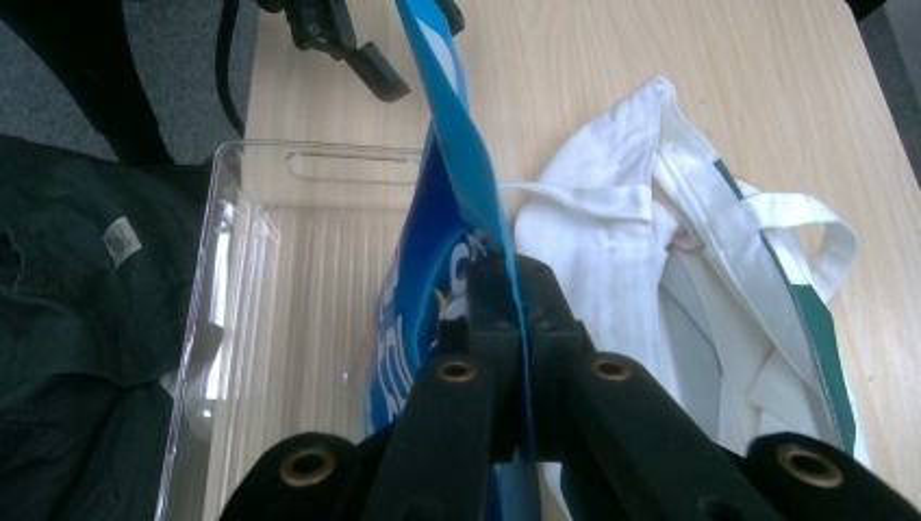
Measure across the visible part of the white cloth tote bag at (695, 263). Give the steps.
Physical span: about 23.1 cm
Edge pixels: (557, 154), (844, 382)
Span in pixels = sqrt((844 - 557)^2 + (382 - 154)^2) = 367 px
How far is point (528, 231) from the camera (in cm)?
31.7
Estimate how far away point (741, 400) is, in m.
0.32
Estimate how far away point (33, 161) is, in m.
0.40
